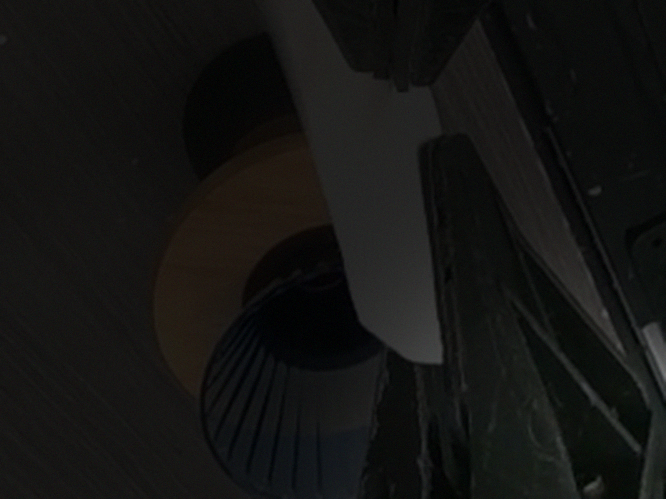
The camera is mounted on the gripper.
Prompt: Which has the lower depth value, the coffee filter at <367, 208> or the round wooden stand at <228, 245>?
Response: The coffee filter.

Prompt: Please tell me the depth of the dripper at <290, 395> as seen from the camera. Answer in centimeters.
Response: 33.5 cm.

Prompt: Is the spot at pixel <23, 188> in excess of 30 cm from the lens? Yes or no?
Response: Yes.

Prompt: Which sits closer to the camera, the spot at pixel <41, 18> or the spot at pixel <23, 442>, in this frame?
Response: The spot at pixel <41, 18>.

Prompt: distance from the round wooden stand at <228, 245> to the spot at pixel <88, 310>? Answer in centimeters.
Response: 19.5 cm.

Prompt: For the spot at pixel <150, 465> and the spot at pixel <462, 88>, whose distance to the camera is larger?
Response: The spot at pixel <150, 465>.

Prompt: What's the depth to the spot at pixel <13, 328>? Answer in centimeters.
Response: 49.0 cm.

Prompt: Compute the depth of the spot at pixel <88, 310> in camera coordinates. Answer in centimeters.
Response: 49.3 cm.

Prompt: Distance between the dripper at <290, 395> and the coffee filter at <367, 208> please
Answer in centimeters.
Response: 16.0 cm.

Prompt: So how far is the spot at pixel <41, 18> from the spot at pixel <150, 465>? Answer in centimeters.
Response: 25.8 cm.

